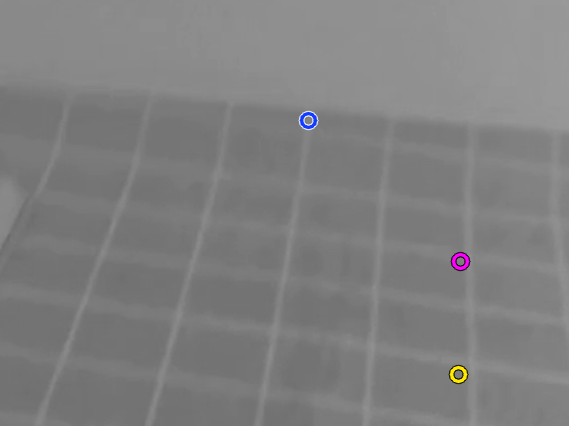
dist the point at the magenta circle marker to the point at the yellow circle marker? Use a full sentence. The segment joining the point at the magenta circle marker and the point at the yellow circle marker has a length of 0.078 meters.
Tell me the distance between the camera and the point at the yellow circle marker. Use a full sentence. The point at the yellow circle marker lies at roughly 0.484 meters from the camera.
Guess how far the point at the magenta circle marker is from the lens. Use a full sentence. From the look of it, the point at the magenta circle marker is 0.543 meters from the camera.
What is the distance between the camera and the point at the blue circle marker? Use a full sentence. The picture puts the point at the blue circle marker at a depth of 0.622 meters.
